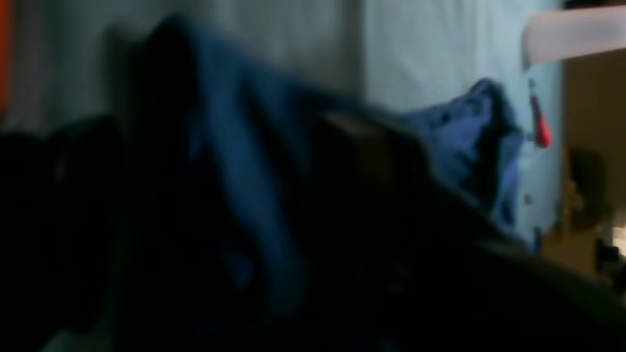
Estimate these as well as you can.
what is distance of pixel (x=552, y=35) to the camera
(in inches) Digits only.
32.3
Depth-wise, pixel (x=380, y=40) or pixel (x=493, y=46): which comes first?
pixel (x=380, y=40)
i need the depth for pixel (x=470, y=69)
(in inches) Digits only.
19.5
